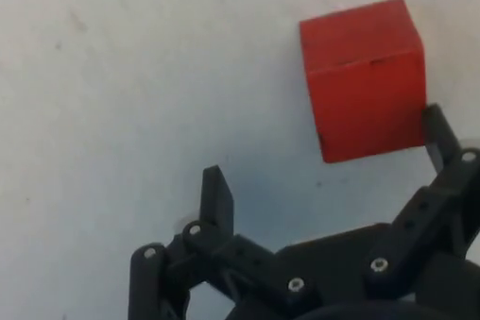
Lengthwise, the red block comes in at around 0.068 m.
